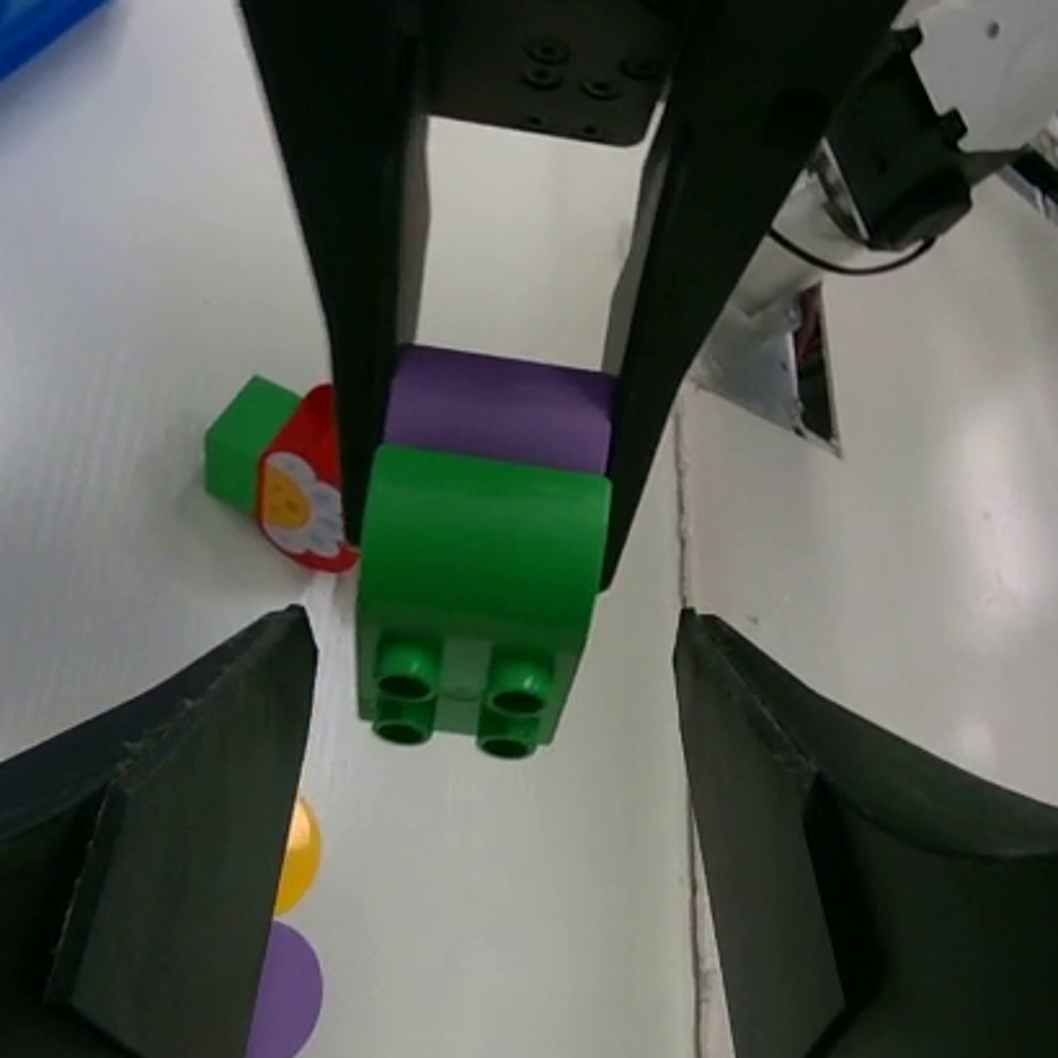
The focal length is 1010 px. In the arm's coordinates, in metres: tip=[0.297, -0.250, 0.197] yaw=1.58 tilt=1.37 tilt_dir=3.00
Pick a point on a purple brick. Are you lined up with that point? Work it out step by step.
Purple brick: at (455, 403)
Spot straight below the gripper: (490, 640)
Error right in the picture: about -0.015 m
Error up in the picture: about 0.028 m
Picture right, in the arm's axes = (cos(yaw), sin(yaw)) = (cos(1.58), sin(1.58)) = (-0.009, 1.000)
Picture up, in the arm's axes = (-sin(yaw), cos(yaw)) = (-1.000, -0.009)
Move = error right * picture right + error up * picture up = -0.015 * (-0.009, 1.000) + 0.028 * (-1.000, -0.009) = (-0.028, -0.015) m
Goal = tip + move = (0.297, -0.250) + (-0.028, -0.015) = (0.269, -0.265) m
Distance to move = sqrt((-0.028)^2 + (-0.015)^2) = 0.032 m
Lined up (within 0.02 m)? 0.032 >= 0.02, so no
